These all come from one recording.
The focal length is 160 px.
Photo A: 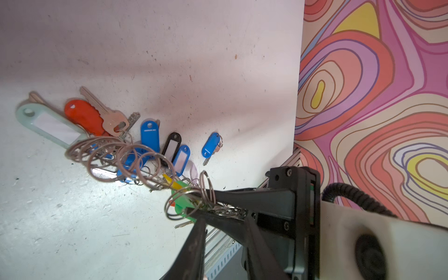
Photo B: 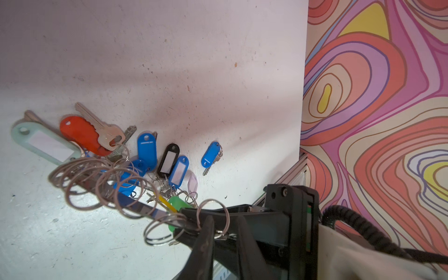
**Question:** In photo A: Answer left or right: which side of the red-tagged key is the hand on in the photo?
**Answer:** right

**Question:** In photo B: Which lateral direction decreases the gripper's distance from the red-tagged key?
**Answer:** left

